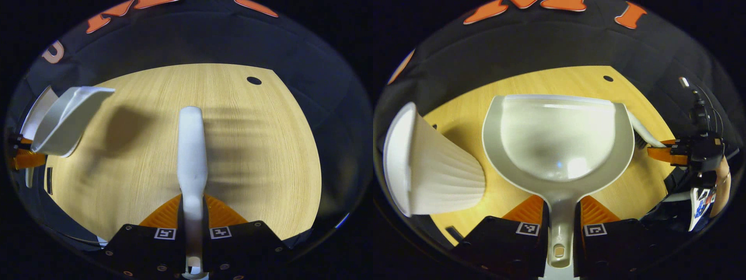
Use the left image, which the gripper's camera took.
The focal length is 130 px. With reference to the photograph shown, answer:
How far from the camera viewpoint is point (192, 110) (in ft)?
0.567

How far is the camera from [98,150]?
0.241 meters

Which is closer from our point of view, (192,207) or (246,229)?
(246,229)

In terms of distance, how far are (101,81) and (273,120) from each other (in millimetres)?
665

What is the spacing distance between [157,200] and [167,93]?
0.881ft

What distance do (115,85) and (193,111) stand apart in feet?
1.280

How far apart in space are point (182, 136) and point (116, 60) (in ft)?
1.455

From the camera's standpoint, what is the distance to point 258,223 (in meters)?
0.063

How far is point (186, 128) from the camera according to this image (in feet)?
0.532

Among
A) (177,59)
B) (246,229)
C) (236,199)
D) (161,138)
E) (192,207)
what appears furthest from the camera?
(177,59)

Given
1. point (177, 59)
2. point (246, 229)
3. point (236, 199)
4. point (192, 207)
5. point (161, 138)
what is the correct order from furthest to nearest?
1. point (177, 59)
2. point (161, 138)
3. point (236, 199)
4. point (192, 207)
5. point (246, 229)

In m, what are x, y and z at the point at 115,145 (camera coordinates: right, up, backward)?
(-0.154, -0.013, -0.239)

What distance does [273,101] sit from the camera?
238mm

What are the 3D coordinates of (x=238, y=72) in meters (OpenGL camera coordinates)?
(0.158, 0.235, -0.305)

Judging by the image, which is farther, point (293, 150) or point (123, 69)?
point (123, 69)

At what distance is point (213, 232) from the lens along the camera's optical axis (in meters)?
0.065

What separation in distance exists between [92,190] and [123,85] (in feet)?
1.242

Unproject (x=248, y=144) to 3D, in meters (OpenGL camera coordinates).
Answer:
(0.109, -0.008, -0.199)

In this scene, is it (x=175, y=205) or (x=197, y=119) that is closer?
(x=175, y=205)

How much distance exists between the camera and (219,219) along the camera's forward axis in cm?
8.6

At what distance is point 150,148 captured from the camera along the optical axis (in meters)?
0.222

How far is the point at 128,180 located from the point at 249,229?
20.5cm

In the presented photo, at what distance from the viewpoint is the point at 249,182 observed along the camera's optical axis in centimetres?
16.8
